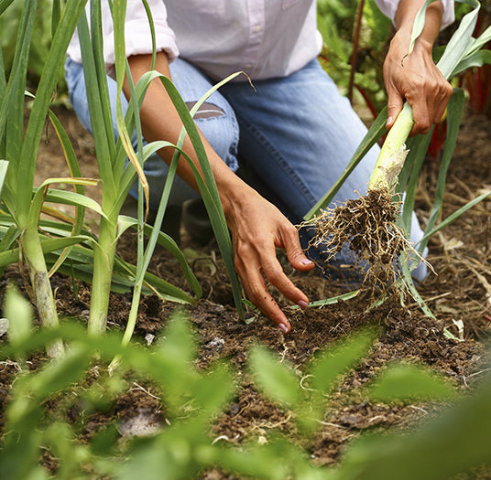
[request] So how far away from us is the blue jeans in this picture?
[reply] Looks like 133 centimetres.
